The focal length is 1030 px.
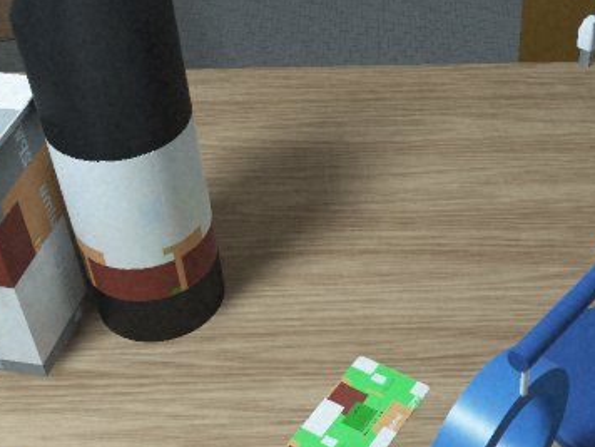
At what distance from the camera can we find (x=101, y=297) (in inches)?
27.79

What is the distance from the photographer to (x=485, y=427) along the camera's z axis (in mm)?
478

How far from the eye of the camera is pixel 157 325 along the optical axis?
2.314ft

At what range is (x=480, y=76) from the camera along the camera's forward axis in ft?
3.032

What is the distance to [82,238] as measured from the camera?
0.672 meters
